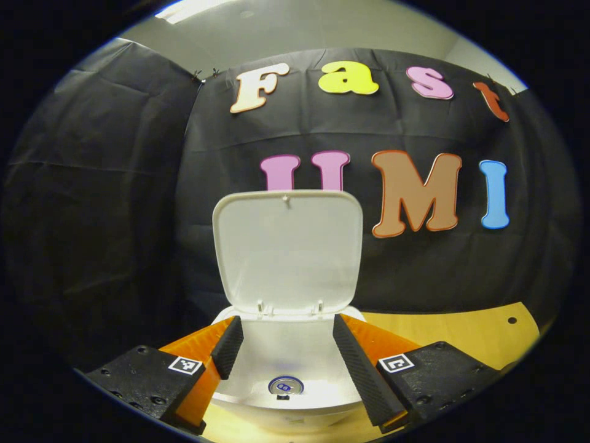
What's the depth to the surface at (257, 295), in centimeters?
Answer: It's about 25.9 centimetres away.
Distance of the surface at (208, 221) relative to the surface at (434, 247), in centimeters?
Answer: It's about 87.2 centimetres.
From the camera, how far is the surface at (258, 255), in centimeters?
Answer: Roughly 24.3 centimetres from the viewpoint.
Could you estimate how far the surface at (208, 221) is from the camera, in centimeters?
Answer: It's about 75.9 centimetres away.
